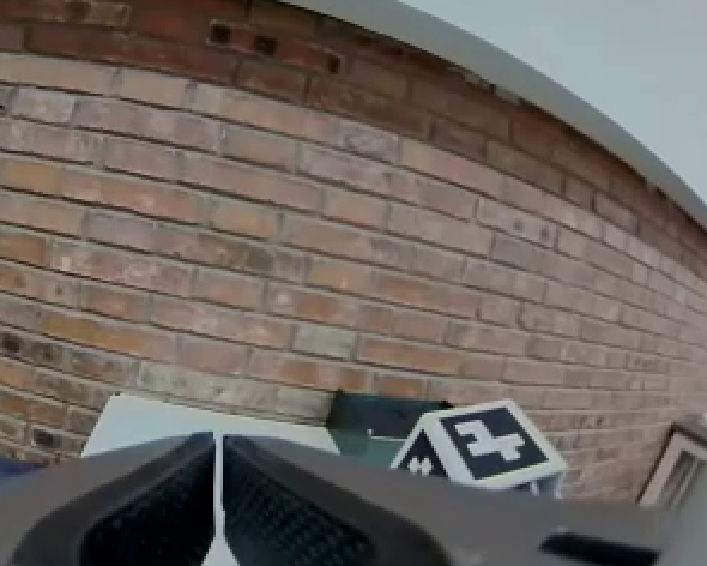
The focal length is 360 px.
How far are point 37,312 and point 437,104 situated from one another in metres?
0.81

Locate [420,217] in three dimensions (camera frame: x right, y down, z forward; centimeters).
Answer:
(12.3, -11.7, 67.7)

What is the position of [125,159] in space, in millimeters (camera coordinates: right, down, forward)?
(-341, -195, 460)

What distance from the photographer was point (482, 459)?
19.9 cm

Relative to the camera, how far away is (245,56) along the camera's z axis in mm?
507

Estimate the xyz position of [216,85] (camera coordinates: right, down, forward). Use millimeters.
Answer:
(-199, -318, 497)

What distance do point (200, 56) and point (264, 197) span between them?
0.26 meters

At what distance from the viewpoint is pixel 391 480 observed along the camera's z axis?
0.278 ft

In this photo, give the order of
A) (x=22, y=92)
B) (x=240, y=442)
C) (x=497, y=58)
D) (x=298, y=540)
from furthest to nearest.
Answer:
(x=497, y=58) → (x=22, y=92) → (x=240, y=442) → (x=298, y=540)

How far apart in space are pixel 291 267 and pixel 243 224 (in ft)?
0.35

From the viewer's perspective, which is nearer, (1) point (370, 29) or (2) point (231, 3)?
(2) point (231, 3)

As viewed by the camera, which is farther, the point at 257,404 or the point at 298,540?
the point at 257,404

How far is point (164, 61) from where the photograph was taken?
17.95 inches

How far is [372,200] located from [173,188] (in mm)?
336

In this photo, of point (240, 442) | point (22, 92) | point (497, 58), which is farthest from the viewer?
point (497, 58)

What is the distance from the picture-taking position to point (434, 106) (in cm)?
65.5

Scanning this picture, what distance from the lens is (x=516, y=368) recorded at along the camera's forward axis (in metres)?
0.85

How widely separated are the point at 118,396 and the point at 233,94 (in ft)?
1.79

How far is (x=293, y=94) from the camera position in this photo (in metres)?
0.55

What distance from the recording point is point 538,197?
788 millimetres

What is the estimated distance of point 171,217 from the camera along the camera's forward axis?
50.5 cm

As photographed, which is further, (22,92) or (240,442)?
(22,92)

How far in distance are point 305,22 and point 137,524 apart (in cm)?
68.6
